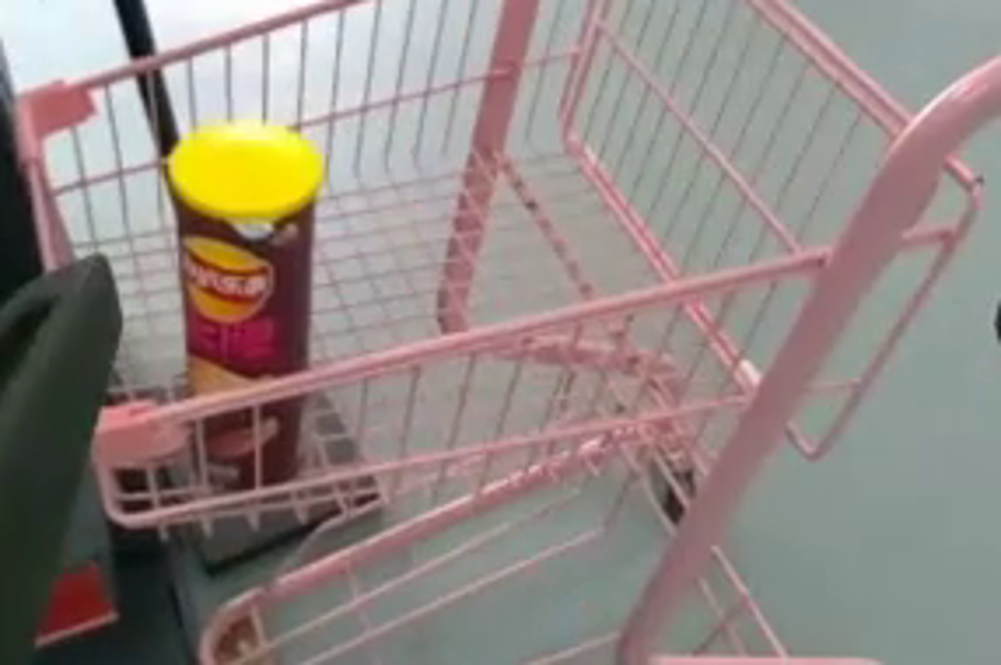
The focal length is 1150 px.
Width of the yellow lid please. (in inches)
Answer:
2.7
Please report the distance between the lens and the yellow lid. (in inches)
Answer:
20.8
